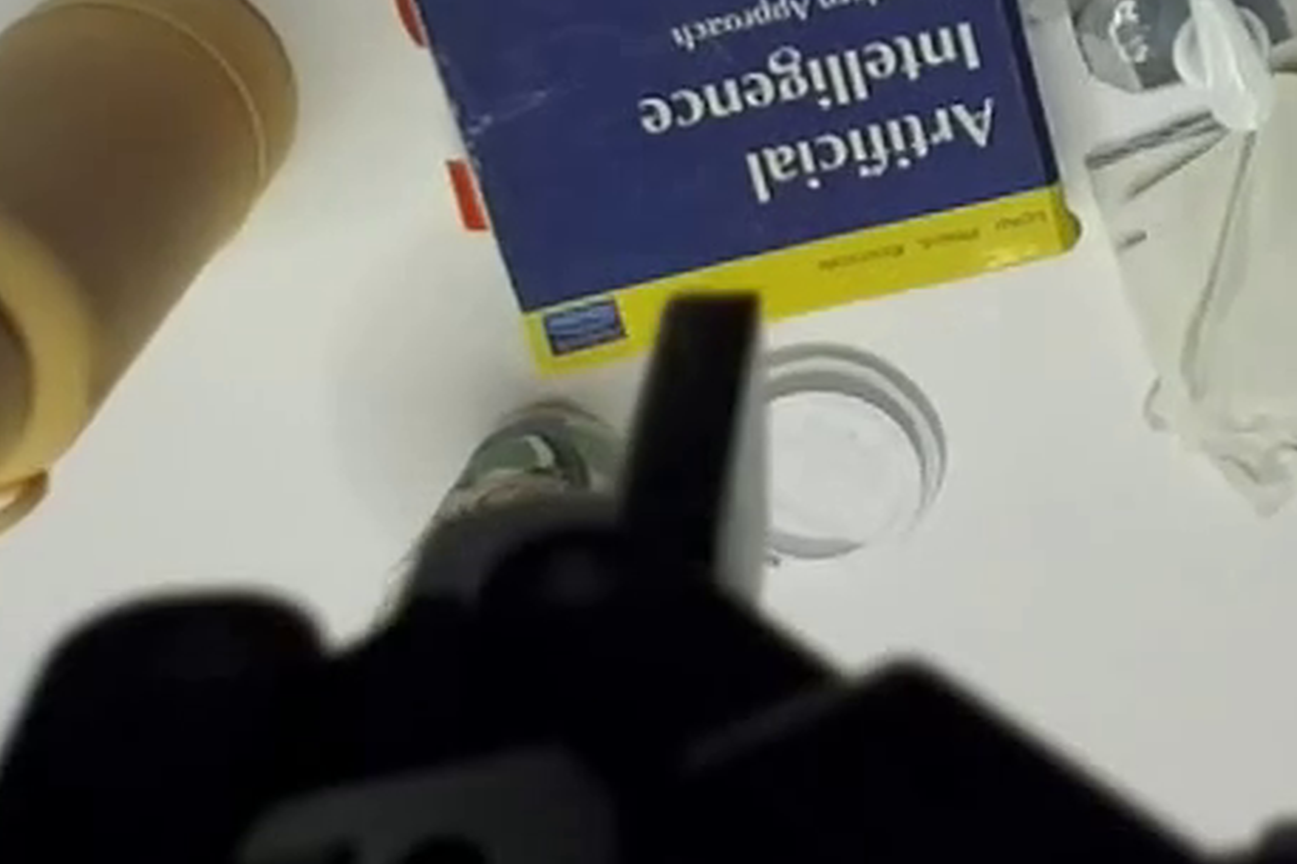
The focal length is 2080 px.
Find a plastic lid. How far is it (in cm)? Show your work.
Position in the image: (853, 417)
Opposite edges: (850, 351), (857, 552)
Apparent size = √((857 - 850)² + (552 - 351)²) = 201 px
True size ≈ 7.5 cm
Distance = focal length · true size / apparent size = 2080 · 7.5 / 201 = 77.6 cm
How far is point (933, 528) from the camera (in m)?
0.78
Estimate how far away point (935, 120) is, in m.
0.67
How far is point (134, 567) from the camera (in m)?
0.77
